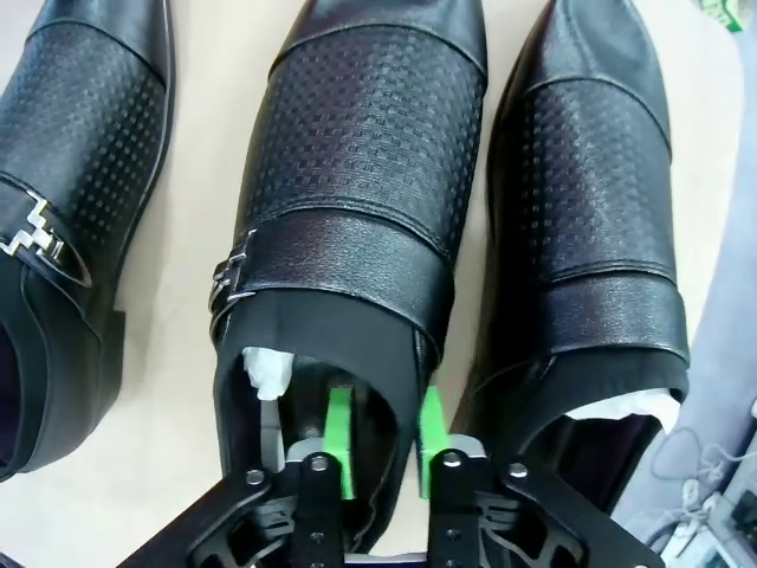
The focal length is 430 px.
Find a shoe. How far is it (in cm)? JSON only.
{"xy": [332, 296], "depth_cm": 10.7}
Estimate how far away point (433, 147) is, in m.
0.128
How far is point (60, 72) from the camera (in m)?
0.122
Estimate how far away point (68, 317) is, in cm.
13.9
